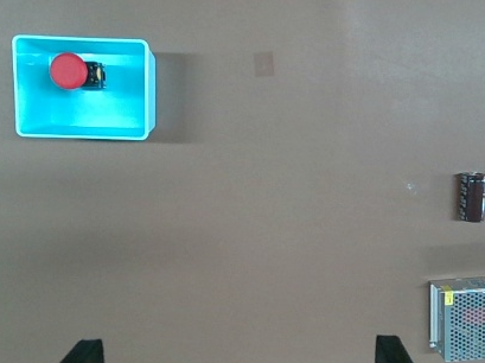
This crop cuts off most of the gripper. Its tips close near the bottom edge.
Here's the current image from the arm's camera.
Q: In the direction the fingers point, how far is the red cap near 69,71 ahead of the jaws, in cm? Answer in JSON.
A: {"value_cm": 33.7}
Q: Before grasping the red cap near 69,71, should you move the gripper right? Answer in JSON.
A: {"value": false}
